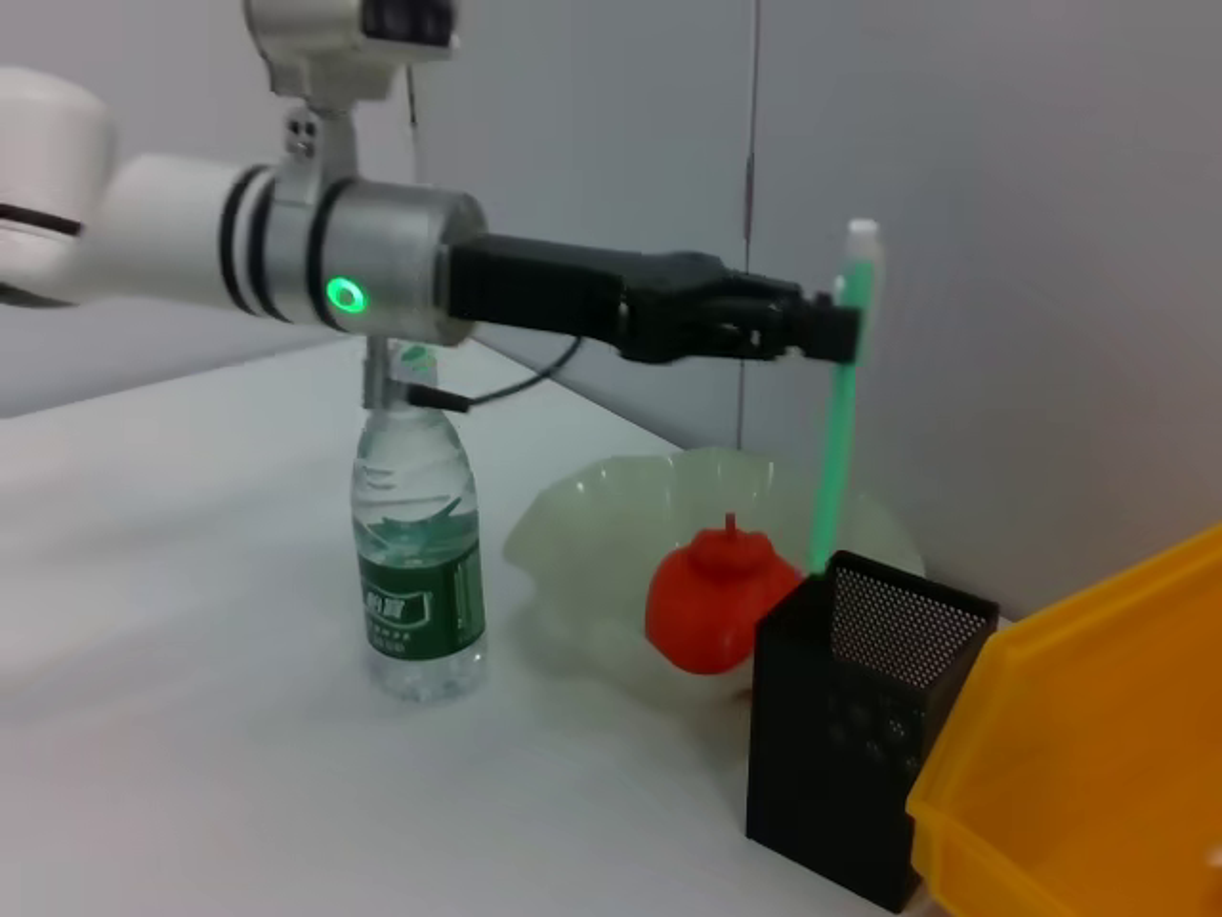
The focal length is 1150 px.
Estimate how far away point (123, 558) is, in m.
0.70
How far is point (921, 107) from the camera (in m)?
0.60
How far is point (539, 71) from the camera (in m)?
0.86
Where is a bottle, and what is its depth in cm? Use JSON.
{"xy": [413, 482], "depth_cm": 52.6}
